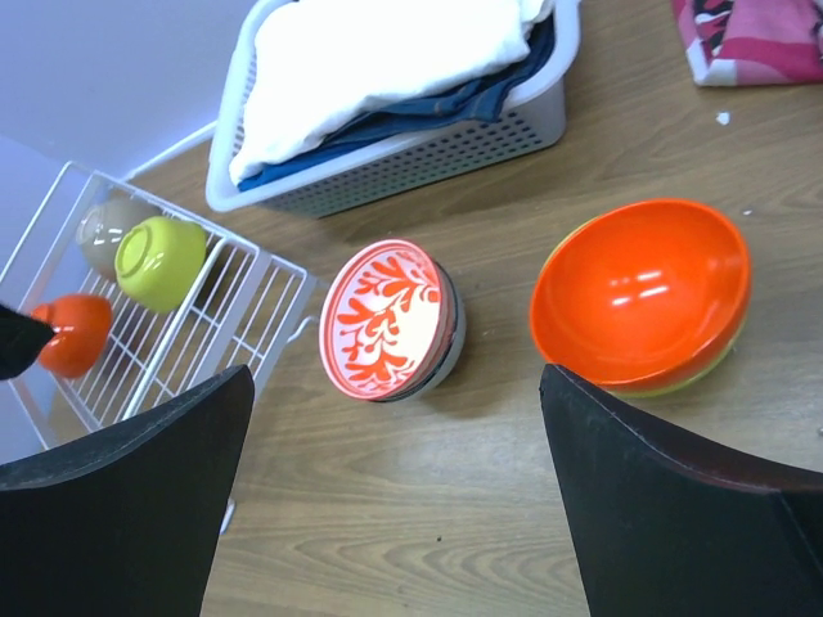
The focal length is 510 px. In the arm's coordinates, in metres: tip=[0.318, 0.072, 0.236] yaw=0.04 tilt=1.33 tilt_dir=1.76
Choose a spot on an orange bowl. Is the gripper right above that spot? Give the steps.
Orange bowl: at (641, 296)
Where the gripper would land: (591, 459)
Error right in the picture ~ 0.053 m
Error up in the picture ~ 0.083 m
Picture right, in the arm's axes = (cos(yaw), sin(yaw)) = (cos(0.04), sin(0.04)) = (0.999, 0.040)
Picture up, in the arm's axes = (-sin(yaw), cos(yaw)) = (-0.040, 0.999)
Move = error right * picture right + error up * picture up = 0.053 * (0.999, 0.040) + 0.083 * (-0.040, 0.999) = (0.050, 0.085) m
New position = tip + move = (0.318, 0.072) + (0.050, 0.085) = (0.368, 0.157) m
Distance to move = sqrt(0.050**2 + 0.085**2) = 0.099 m
Lined up (within 0.02 m)? 0.099 >= 0.02, so no
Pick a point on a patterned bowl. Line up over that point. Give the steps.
Patterned bowl: at (387, 320)
Where the gripper would land: (591, 459)
Error right in the picture ~ -0.133 m
Error up in the picture ~ 0.114 m
Picture right, in the arm's axes = (cos(yaw), sin(yaw)) = (cos(0.04), sin(0.04)) = (0.999, 0.040)
Picture up, in the arm's axes = (-sin(yaw), cos(yaw)) = (-0.040, 0.999)
Move = error right * picture right + error up * picture up = -0.133 * (0.999, 0.040) + 0.114 * (-0.040, 0.999) = (-0.137, 0.109) m
New position = tip + move = (0.318, 0.072) + (-0.137, 0.109) = (0.181, 0.181) m
Distance to move = sqrt((-0.137)**2 + 0.109**2) = 0.175 m
Lined up before the move (within 0.02 m)? 0.175 >= 0.02, so no
